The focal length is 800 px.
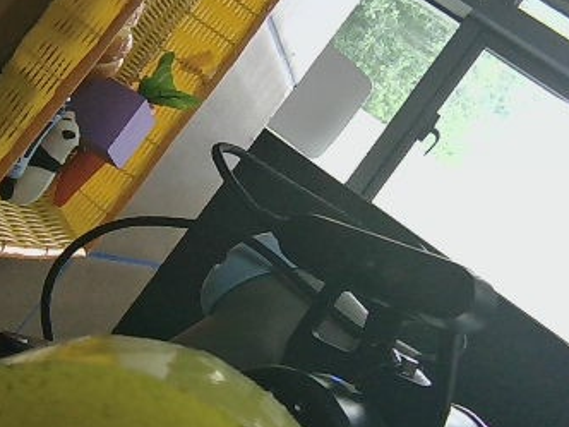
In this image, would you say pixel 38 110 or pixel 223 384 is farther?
pixel 38 110

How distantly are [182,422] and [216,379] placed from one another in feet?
0.048

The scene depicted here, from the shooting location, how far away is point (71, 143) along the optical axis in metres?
0.668

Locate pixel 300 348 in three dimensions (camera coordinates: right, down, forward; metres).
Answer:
(0.007, 0.059, 0.353)

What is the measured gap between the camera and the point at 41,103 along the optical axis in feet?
1.927

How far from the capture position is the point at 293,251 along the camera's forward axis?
345mm

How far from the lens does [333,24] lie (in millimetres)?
1383

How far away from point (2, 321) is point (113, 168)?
0.256m

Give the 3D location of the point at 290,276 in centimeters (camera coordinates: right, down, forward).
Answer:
(0.3, 3.3, 41.3)

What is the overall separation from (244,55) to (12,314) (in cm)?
45.1

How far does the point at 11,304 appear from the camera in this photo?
937 millimetres

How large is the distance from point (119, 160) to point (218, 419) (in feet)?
2.126

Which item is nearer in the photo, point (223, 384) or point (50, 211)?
point (223, 384)

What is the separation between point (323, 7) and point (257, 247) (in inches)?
35.53

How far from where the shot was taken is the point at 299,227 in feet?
1.123

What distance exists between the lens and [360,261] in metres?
0.322

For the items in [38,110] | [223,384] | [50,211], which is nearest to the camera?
[223,384]

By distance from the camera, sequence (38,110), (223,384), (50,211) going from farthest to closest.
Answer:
(50,211) > (38,110) > (223,384)

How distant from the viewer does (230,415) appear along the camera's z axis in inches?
4.68

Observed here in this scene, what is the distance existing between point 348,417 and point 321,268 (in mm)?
67

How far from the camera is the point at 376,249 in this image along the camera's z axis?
0.321 meters

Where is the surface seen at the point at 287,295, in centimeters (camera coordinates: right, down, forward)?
(0.1, 4.2, 40.6)
